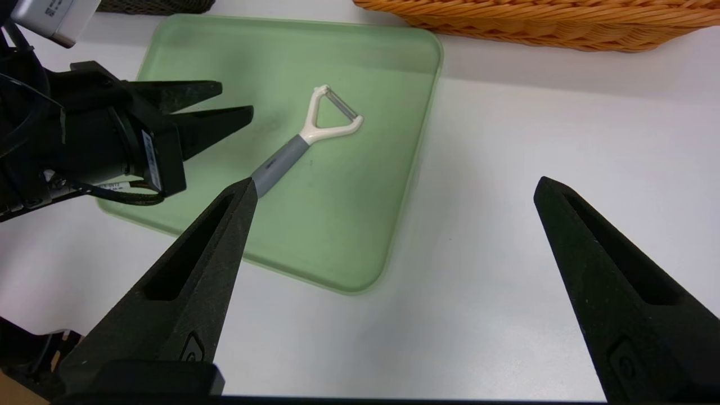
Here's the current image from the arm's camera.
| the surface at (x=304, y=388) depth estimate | 33.1 centimetres |
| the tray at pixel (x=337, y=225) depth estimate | 35.3 centimetres |
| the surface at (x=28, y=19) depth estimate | 16.7 centimetres |
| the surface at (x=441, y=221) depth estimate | 32.7 centimetres |
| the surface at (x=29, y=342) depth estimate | 54.3 centimetres |
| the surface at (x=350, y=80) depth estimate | 38.3 centimetres |
